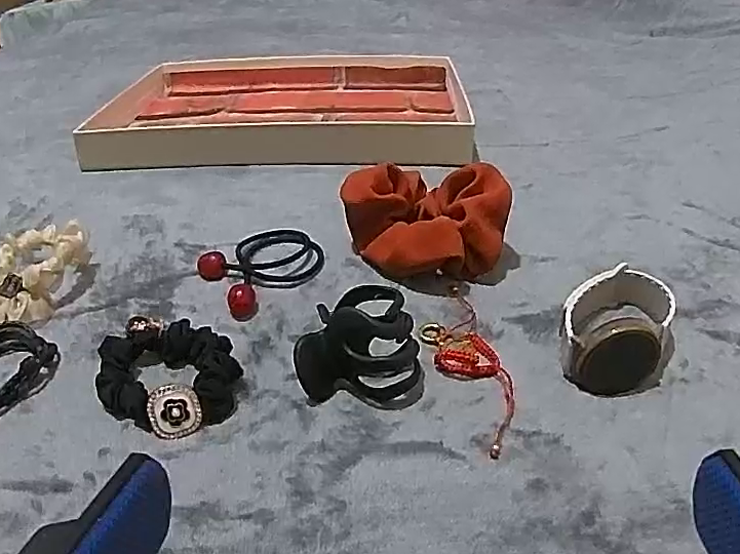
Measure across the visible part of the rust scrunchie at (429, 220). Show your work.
Physical span ≈ 9.1 cm
Edges: (346, 224), (508, 220)
Apparent span = sqrt((508 - 346)^2 + (224 - 220)^2) = 162 px
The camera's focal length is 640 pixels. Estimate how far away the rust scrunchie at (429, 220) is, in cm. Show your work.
Depth = focal length * physical span / apparent span = 640 * 9.1 / 162 = 36.0 cm
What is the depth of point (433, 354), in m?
0.31
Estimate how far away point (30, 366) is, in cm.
25.6
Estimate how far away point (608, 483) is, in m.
0.24
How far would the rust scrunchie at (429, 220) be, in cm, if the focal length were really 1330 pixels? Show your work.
Depth = focal length * physical span / apparent span = 1330 * 9.1 / 162 = 74.7 cm
